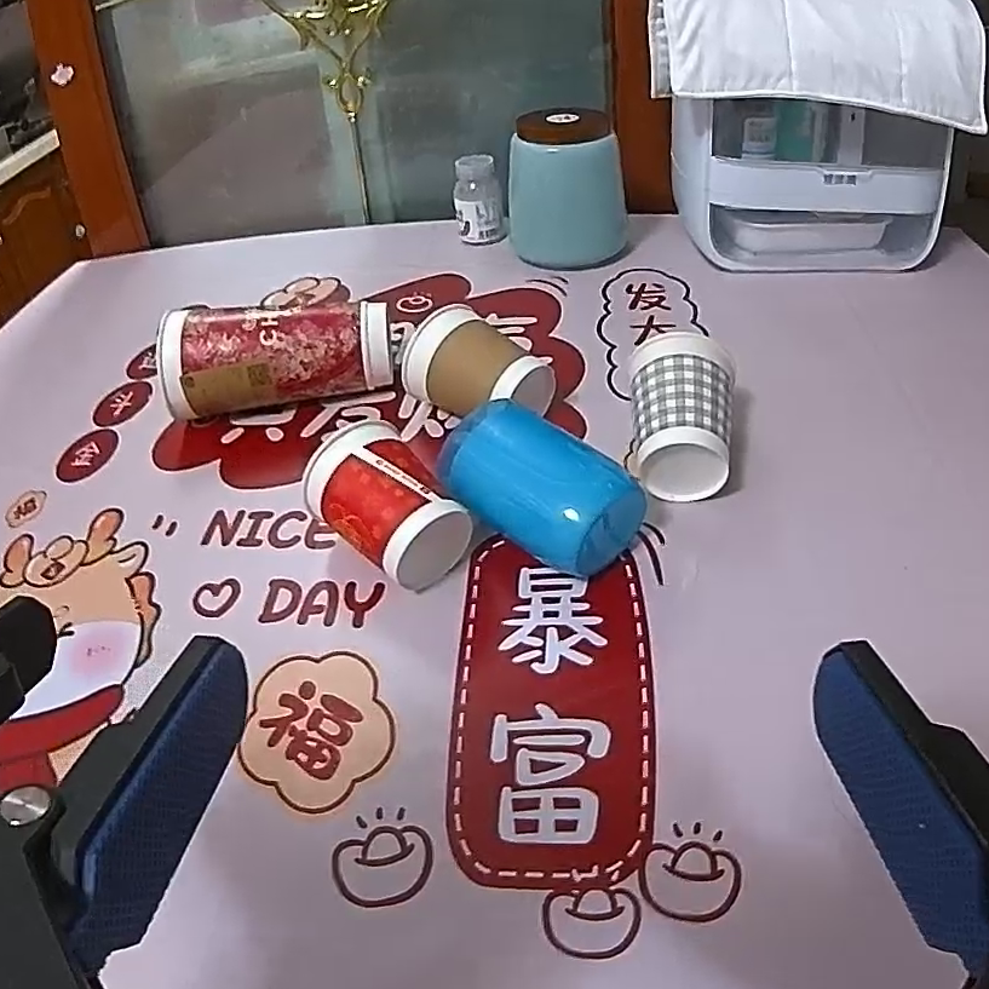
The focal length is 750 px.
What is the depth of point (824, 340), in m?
0.573
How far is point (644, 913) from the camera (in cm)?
26.0
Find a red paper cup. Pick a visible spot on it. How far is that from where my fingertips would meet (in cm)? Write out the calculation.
Where the fingertips would meet: at (536, 654), depth ≈ 12.9 cm
Red paper cup: at (366, 479), depth ≈ 38.7 cm
Forward = object depth - fingertip depth = 38.7 - 12.9 = 25.8 cm
Right of the fingertips ≈ -8.8 cm
Down from the fingertips ≈ -2.1 cm
Total distance = √(forward² + right² + down²) = √(25.8² + (-8.8)² + (-2.1)²) = 27.3 cm
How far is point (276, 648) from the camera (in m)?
0.374
